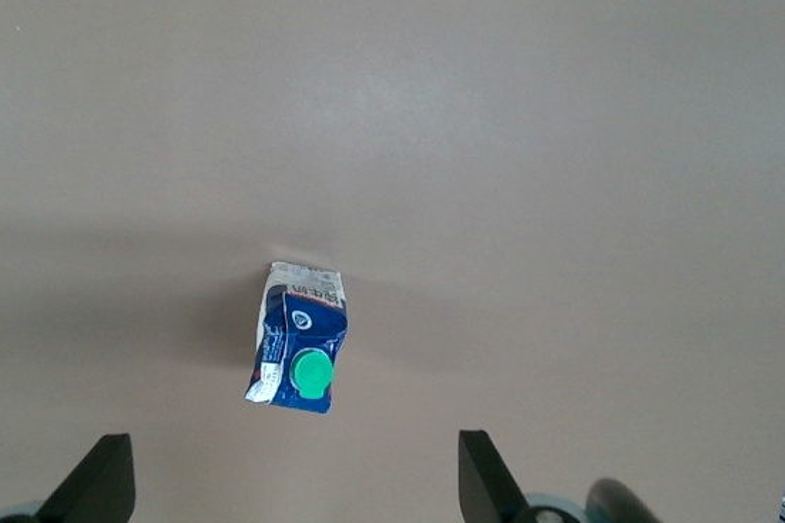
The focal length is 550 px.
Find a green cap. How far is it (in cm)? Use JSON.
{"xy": [311, 366], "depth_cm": 41.4}
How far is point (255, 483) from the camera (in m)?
0.639
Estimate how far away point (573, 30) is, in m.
0.585
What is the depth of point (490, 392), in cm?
64.0
